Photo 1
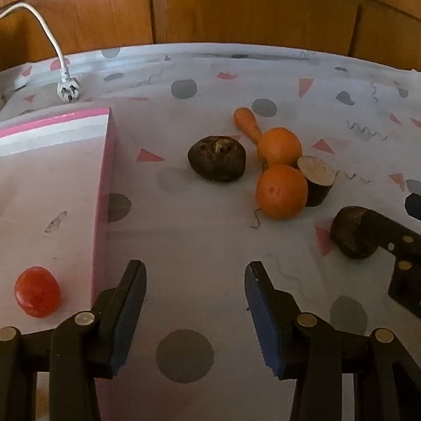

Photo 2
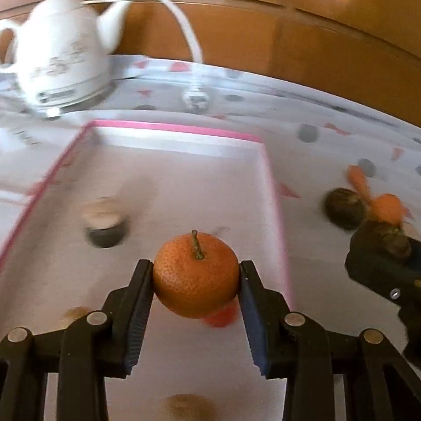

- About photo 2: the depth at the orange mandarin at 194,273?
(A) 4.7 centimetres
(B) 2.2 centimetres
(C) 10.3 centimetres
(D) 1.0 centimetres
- (C)
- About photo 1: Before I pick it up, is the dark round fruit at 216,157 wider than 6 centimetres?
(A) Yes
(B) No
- (B)
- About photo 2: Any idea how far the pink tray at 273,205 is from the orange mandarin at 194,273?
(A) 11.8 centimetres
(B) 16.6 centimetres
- (A)
